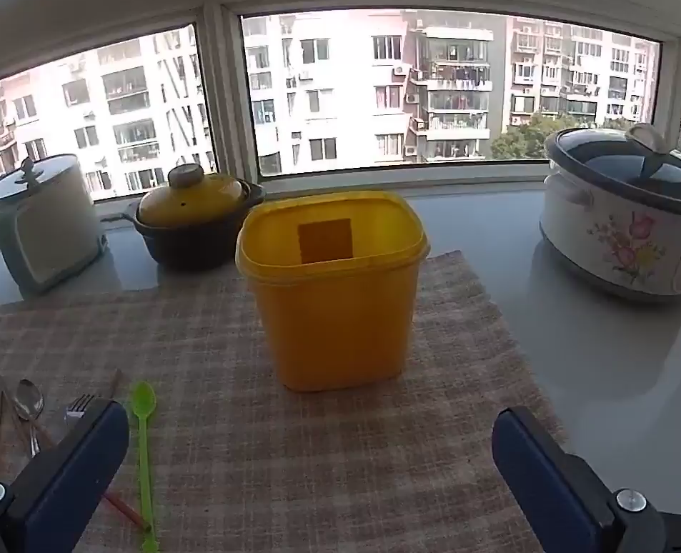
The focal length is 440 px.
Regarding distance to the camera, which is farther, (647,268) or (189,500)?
(647,268)

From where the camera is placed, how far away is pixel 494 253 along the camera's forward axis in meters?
0.57

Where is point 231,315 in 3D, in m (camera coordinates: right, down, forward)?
(-0.121, 0.044, 0.481)

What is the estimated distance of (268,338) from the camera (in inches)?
14.12

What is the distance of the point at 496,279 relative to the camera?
518mm

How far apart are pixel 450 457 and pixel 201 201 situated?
0.41 metres

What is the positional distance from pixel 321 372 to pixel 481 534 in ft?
0.62

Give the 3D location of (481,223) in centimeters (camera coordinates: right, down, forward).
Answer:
(21.4, -7.9, 63.7)

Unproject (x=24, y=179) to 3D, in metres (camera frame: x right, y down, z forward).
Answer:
(-0.457, -0.143, 0.510)

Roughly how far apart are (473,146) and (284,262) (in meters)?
0.51

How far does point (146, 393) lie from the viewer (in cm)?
37.8

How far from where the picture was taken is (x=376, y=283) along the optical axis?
317 mm

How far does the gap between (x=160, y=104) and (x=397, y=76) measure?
0.40 metres

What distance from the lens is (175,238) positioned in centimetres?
51.1

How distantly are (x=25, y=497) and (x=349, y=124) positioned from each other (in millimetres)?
722

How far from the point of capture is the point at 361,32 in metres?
0.62

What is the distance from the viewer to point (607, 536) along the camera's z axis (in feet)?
0.20

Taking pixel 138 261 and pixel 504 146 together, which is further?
pixel 504 146

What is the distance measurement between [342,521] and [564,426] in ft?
0.67

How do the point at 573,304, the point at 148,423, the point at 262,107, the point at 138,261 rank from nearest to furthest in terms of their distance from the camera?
the point at 148,423, the point at 573,304, the point at 138,261, the point at 262,107

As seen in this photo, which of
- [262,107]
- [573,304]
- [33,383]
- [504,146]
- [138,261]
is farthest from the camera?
[504,146]

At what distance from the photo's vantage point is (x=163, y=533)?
268 millimetres

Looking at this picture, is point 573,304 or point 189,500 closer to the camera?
point 189,500
